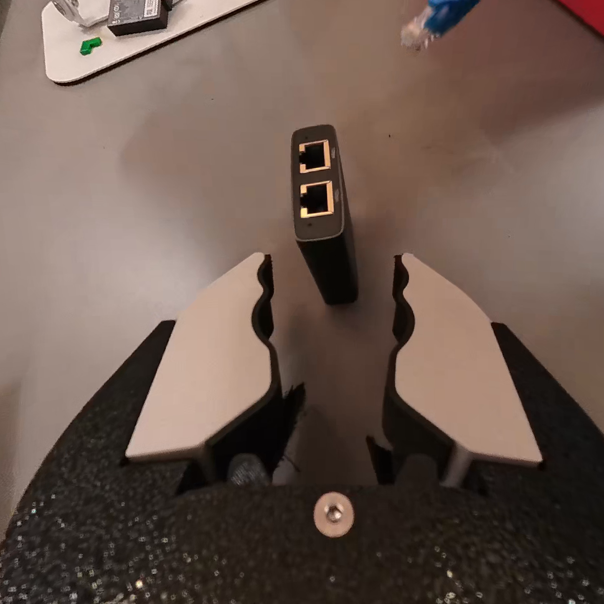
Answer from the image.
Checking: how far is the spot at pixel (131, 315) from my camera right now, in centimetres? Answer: about 18.9 cm
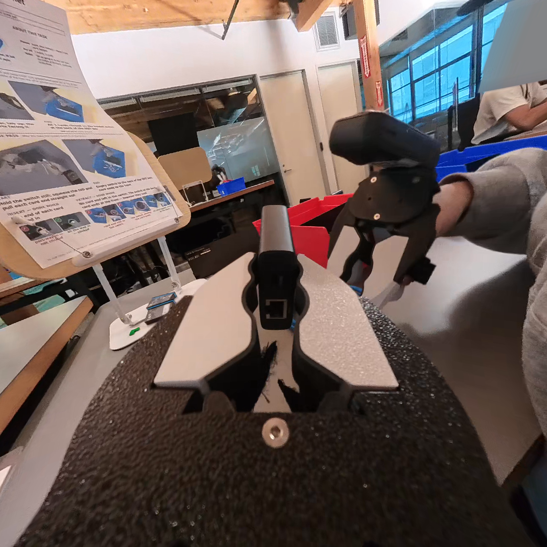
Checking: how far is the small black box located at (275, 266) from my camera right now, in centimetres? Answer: about 10.8 cm
